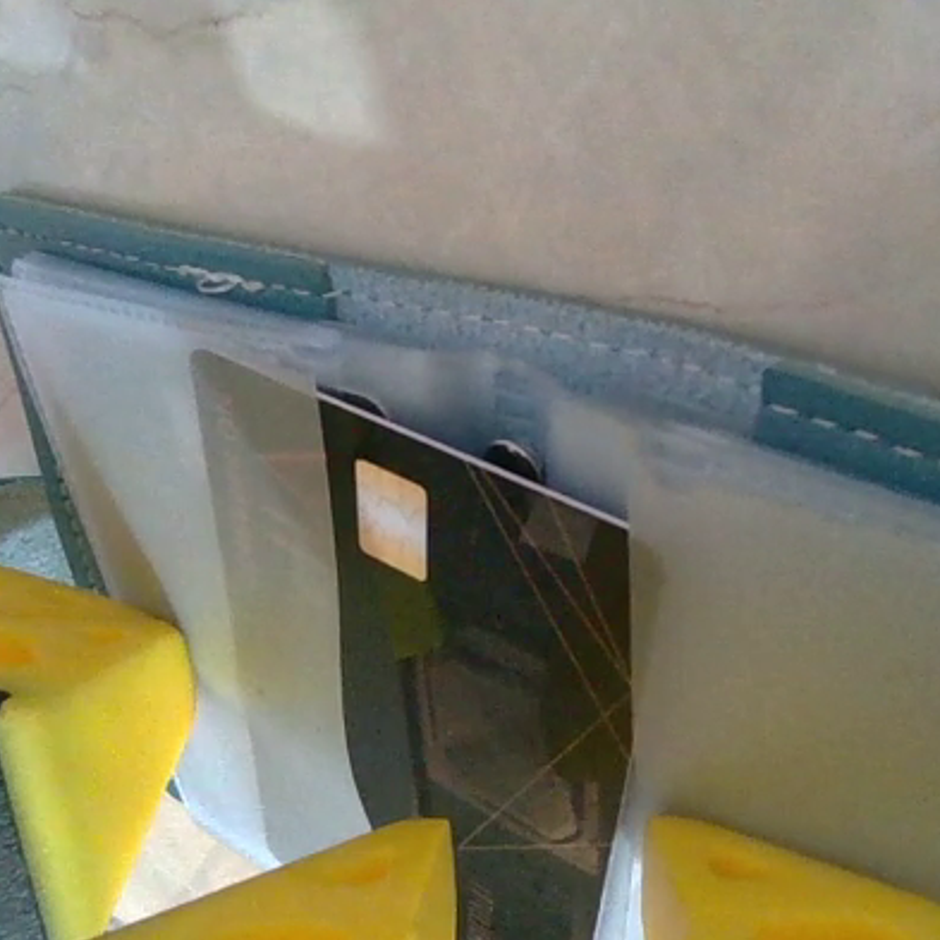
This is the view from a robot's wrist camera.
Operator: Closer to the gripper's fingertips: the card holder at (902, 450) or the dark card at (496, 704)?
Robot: the dark card
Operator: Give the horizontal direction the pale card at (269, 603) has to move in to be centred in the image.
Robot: right
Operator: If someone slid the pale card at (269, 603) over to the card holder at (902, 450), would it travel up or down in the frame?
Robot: up
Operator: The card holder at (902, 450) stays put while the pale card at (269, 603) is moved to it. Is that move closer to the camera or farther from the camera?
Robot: closer
